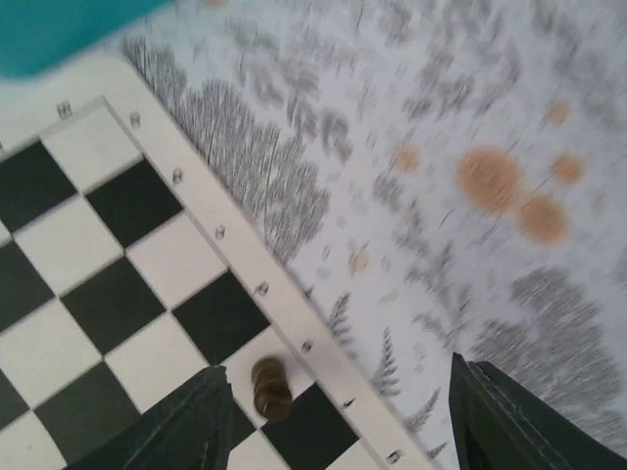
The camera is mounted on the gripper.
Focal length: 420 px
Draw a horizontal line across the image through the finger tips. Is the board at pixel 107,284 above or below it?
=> Above
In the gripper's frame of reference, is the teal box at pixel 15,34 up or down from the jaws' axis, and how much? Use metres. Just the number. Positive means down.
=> -0.074
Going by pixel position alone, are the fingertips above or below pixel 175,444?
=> Above
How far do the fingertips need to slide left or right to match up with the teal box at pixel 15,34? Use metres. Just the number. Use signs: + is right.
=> -0.154
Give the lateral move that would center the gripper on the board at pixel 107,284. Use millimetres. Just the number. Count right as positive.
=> -121
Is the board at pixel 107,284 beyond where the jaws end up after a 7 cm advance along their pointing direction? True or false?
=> True
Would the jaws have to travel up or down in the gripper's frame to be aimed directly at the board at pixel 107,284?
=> down
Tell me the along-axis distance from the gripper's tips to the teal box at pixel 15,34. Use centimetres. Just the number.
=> 13.5
